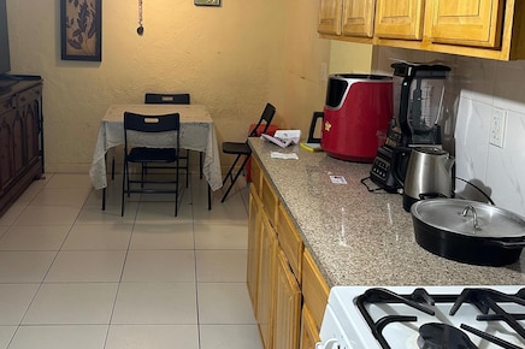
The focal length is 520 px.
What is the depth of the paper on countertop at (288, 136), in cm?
272.1
